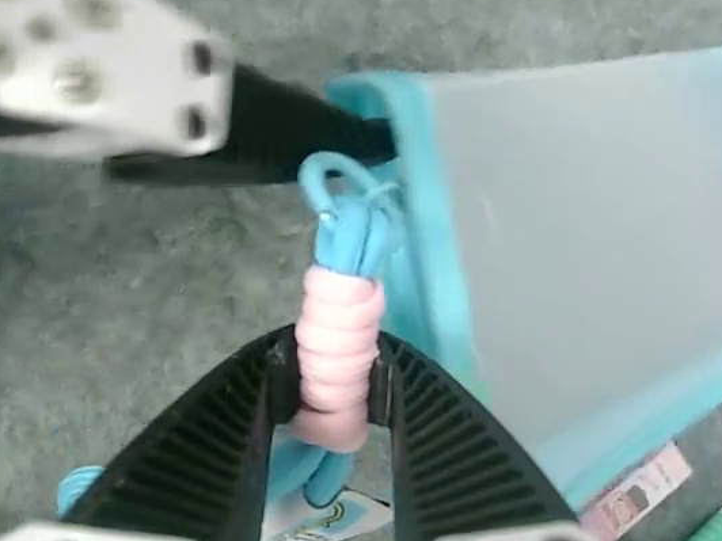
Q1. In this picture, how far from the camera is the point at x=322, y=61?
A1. approximately 23.7 centimeters

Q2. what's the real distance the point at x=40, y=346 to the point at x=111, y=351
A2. approximately 2.4 centimeters

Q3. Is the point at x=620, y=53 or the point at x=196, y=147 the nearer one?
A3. the point at x=196, y=147

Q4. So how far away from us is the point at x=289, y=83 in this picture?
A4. approximately 23.5 centimeters

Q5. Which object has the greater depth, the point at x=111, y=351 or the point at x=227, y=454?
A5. the point at x=111, y=351

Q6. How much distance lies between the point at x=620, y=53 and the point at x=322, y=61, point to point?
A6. approximately 12.9 centimeters

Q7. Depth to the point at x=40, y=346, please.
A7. approximately 22.2 centimeters

